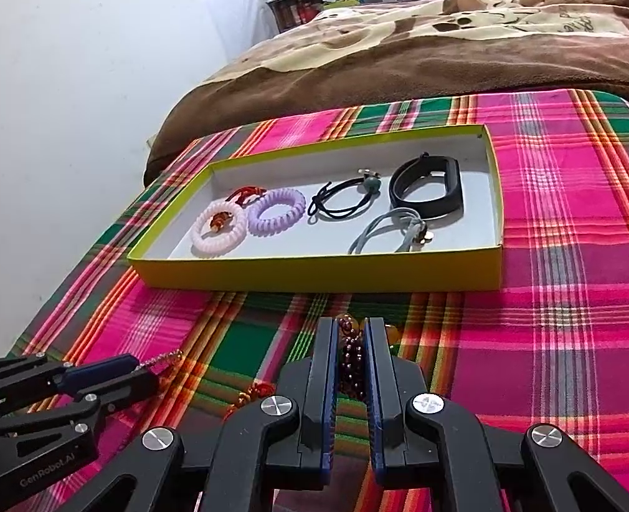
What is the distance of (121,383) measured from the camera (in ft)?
0.634

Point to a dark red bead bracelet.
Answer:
[351, 367]

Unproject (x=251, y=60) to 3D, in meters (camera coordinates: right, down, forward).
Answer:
(-0.200, -0.589, 1.049)

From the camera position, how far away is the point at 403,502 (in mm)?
135

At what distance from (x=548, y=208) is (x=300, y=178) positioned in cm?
22.4

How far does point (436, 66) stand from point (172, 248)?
64.6 centimetres

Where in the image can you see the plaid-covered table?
(568,314)

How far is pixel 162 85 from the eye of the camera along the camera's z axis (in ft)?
5.552

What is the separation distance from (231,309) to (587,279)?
22.7 centimetres

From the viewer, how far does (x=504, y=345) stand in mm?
173

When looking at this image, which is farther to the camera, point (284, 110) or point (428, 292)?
point (284, 110)

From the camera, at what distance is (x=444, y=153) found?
11.81 inches

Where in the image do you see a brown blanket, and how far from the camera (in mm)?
(474, 58), 673 mm

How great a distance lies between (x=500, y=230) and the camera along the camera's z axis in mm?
189

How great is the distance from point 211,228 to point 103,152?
4.760 feet

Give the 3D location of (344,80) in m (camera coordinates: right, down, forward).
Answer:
(0.060, -0.383, 0.780)

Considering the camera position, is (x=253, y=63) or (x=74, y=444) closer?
(x=74, y=444)

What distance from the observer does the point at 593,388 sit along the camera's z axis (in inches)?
5.34

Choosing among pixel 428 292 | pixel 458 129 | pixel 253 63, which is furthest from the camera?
pixel 253 63

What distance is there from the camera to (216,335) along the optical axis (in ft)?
0.807
